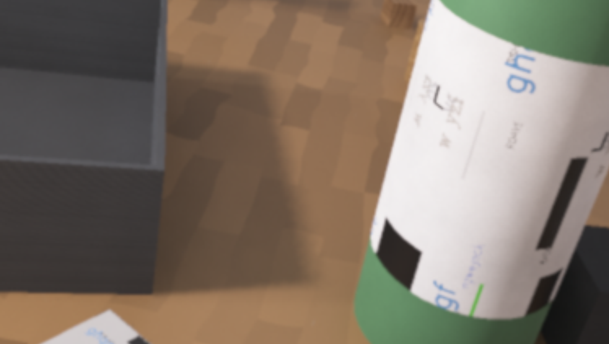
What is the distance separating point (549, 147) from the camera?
270mm

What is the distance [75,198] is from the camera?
1.053ft

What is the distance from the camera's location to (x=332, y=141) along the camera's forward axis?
1.651 feet

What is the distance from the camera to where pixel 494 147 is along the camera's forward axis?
275 millimetres

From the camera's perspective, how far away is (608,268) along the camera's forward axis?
0.337 m
